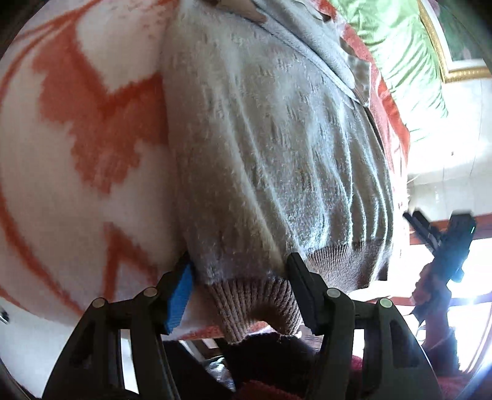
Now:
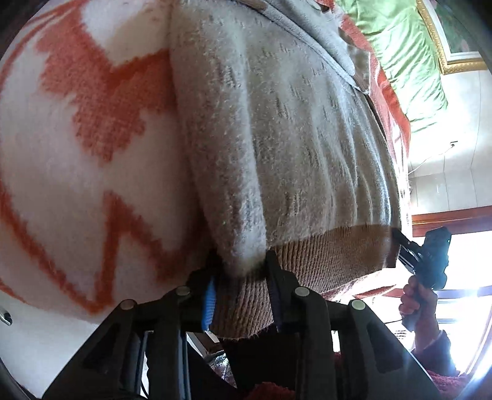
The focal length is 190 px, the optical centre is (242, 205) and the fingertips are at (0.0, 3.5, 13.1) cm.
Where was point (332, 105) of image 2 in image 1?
[330, 121]
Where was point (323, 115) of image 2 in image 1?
[319, 133]
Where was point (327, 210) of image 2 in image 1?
[317, 232]
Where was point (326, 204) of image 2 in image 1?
[316, 226]
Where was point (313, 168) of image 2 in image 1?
[305, 192]
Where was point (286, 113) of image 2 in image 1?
[280, 138]
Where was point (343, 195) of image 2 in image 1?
[337, 214]
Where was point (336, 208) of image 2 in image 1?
[329, 227]
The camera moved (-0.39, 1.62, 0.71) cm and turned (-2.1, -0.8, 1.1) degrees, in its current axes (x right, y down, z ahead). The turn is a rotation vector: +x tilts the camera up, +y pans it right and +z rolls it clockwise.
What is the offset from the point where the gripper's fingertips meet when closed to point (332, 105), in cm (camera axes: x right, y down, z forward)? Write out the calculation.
In image 1: (330, 121)
Lens distortion: too large to triangulate
Estimated depth ≈ 18.2 cm
Right of the camera ≈ 10.6 cm
Down from the camera ≈ -11.7 cm
From the fingertips = (right, down, depth) - fingertips = (10.6, -11.7, 18.2) - (0.0, 3.5, 13.1) = (10.6, -15.2, 5.1) cm
If I closed now, would that point be between the fingertips? no
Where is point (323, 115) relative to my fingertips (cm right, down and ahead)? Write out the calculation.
In image 1: (319, 133)
Lens distortion: too large to triangulate
Estimated depth ≈ 17.0 cm
Right of the camera ≈ 8.5 cm
Down from the camera ≈ -9.5 cm
From the fingertips = (right, down, depth) - fingertips = (8.5, -9.5, 17.0) - (0.0, 3.5, 13.1) = (8.5, -13.0, 3.9) cm
If I closed now, would that point be between the fingertips? no
